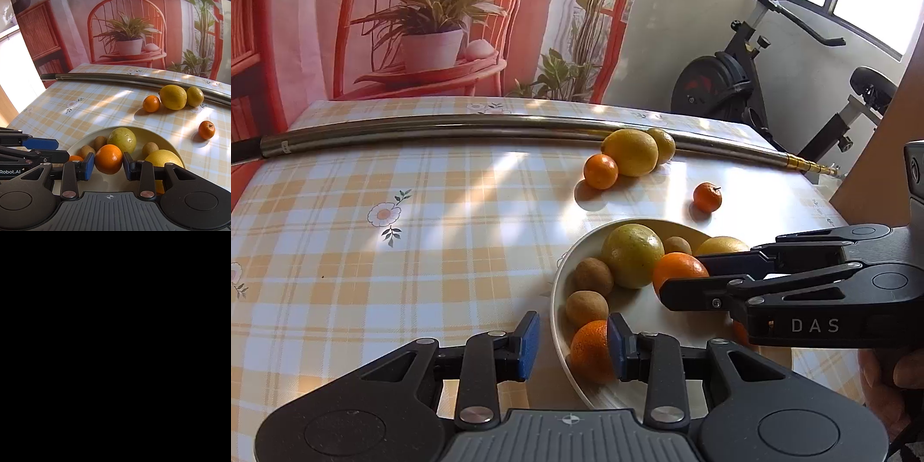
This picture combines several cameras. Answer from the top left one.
Which is closer to where the photo was taken from, pixel (174, 111) or the yellow grapefruit seen at (163, 158)? Reply in plain English.

Should be the yellow grapefruit seen at (163, 158).

what is distance of pixel (196, 61) to the camera
Reply in plain English.

About 70.9cm.

farther from camera: pixel (42, 85) or pixel (198, 111)? Reply in plain English.

Probably pixel (42, 85).

Which of pixel (73, 71) and pixel (70, 180) is the camera farther from? Reply in plain English.

Pixel (73, 71) is farther.

How far is pixel (59, 62) from where the picture was taken? Reply in plain English.

Depth: 62.5cm.

